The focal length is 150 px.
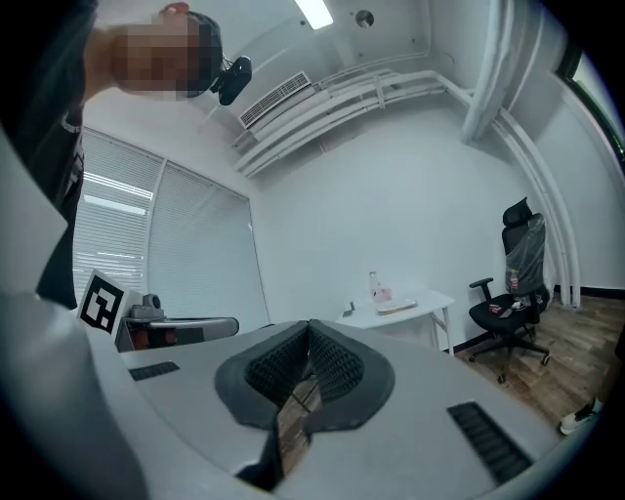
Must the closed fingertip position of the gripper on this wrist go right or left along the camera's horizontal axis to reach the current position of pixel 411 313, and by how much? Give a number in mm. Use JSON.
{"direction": "right", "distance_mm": 586}

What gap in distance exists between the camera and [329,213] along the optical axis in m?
1.618

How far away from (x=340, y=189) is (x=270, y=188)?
1.092 meters

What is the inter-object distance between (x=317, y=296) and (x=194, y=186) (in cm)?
170.8

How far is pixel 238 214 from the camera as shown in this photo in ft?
5.265

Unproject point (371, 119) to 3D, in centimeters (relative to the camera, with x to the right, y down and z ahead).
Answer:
(80.6, -171.0, 151.9)

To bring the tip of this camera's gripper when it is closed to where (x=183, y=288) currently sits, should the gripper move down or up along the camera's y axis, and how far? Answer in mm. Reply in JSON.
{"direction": "down", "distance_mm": 247}

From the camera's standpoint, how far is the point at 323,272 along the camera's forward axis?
5.121 ft

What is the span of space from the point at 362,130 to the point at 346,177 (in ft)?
2.486

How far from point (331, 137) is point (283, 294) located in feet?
7.164

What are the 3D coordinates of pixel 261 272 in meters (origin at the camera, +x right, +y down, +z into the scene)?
(-0.567, 0.287, 1.617)

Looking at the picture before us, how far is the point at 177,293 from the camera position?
0.810m

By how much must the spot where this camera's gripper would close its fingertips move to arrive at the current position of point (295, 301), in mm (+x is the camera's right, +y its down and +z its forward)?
(-176, 574, 1554)

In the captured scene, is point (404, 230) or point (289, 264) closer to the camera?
point (404, 230)

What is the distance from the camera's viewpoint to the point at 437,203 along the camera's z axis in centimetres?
113.5

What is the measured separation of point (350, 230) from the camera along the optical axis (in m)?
1.495

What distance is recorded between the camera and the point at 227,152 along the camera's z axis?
1.678 meters

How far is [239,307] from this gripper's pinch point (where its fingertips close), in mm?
1395

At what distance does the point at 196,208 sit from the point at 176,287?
0.732 metres

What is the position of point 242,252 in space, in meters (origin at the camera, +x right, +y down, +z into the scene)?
(-0.730, 0.050, 1.492)

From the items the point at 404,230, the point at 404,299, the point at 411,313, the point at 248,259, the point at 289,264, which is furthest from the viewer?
the point at 289,264

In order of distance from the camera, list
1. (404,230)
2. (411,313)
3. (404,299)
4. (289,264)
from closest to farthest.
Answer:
(411,313) → (404,299) → (404,230) → (289,264)

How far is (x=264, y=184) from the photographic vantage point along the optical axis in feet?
7.108

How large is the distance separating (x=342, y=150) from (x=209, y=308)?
7.166 ft

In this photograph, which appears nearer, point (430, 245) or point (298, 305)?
point (430, 245)

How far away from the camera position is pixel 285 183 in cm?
196.6

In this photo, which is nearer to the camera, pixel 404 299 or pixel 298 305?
pixel 404 299
